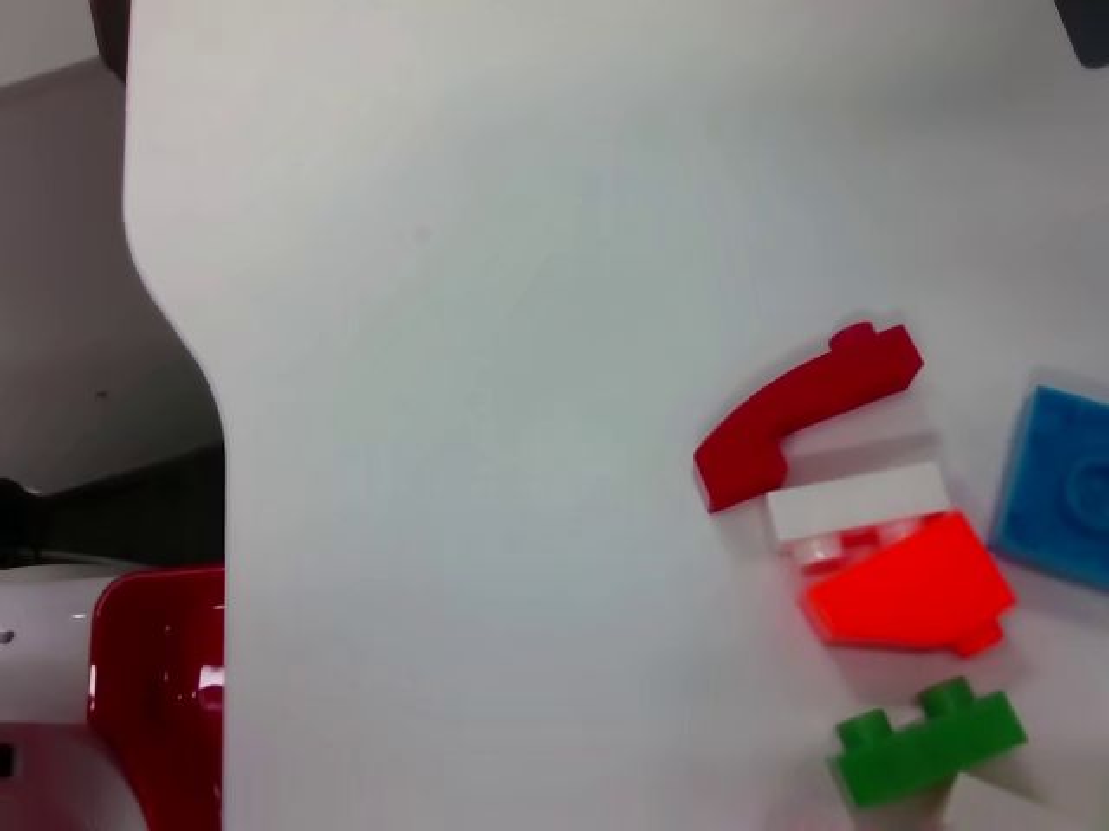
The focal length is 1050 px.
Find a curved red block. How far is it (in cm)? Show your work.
Pixel: (803, 418)
Edges: (703, 489), (907, 331)
Apparent span = sqrt((907 - 703)^2 + (489 - 331)^2) = 258 px
Physical span ≈ 4.9 cm
Depth = focal length * physical span / apparent span = 1050 * 4.9 / 258 = 19.9 cm
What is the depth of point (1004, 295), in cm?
21.5
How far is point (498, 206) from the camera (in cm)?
23.3
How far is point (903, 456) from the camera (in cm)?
20.8
